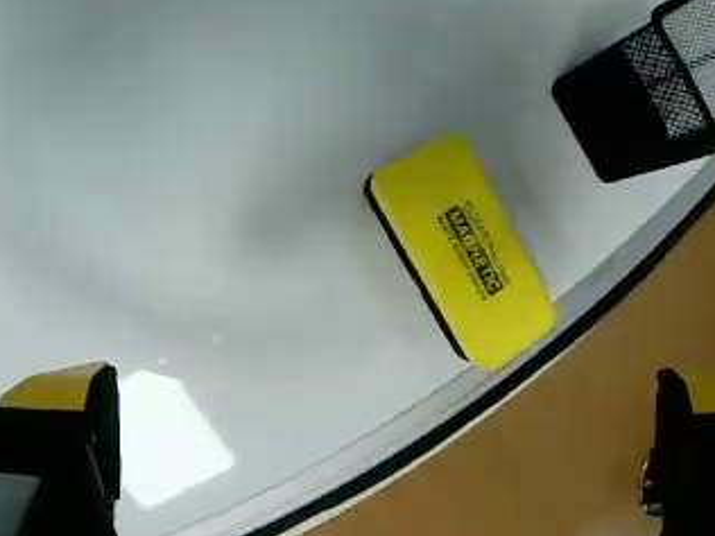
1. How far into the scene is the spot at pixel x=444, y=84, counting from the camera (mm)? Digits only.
239
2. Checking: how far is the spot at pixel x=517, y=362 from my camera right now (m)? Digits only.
0.249
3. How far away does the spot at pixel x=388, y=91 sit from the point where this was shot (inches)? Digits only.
9.2
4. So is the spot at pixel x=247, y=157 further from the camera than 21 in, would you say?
No.
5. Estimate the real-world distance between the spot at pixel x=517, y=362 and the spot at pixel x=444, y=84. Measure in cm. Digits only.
15.7
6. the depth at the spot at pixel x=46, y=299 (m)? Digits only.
0.205
